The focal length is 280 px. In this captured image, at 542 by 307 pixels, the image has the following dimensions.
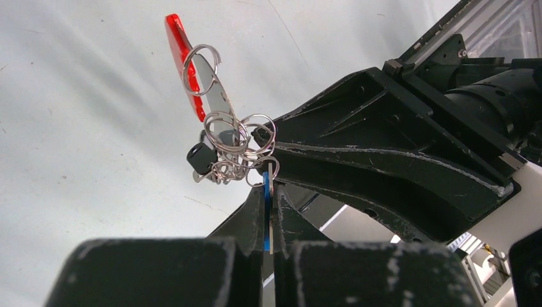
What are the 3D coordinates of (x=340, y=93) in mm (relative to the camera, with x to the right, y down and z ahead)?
(42, -38, 173)

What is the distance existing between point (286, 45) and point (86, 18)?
0.237 metres

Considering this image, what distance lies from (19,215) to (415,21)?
62.7 cm

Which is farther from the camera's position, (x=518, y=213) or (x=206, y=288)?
(x=518, y=213)

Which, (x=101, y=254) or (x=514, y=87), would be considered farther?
(x=514, y=87)

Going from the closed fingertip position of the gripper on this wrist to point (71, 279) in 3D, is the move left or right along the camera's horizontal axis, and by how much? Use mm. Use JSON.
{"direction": "left", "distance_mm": 21}

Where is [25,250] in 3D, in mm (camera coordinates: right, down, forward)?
(-300, 117, 330)

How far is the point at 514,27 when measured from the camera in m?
0.549

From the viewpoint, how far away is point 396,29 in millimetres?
448

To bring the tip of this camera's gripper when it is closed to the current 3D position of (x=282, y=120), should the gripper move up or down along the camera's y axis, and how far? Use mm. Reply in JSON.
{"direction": "up", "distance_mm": 39}

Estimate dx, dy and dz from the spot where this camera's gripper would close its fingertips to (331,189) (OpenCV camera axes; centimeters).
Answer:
(3.7, 0.3, 1.9)

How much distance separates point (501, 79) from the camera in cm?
19.0

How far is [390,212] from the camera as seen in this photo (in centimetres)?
16.3

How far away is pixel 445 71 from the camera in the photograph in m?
0.438

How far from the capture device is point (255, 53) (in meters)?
0.371

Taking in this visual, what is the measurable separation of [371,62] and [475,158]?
35.9 cm

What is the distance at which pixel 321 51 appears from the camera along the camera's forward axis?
0.407 m

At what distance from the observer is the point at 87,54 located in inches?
11.81

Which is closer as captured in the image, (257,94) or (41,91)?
(41,91)

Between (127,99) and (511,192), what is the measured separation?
35.8cm

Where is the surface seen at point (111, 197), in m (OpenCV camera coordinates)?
(-0.208, 0.057, 0.352)

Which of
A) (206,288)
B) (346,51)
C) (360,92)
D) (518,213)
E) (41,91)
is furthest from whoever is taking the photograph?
(346,51)

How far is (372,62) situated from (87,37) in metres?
0.396

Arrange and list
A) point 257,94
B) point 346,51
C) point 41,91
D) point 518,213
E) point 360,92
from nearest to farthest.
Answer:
1. point 518,213
2. point 360,92
3. point 41,91
4. point 257,94
5. point 346,51

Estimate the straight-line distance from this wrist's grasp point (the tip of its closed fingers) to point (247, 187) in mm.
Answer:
280

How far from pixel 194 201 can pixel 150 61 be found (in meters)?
0.194

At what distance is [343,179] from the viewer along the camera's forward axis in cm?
17.0
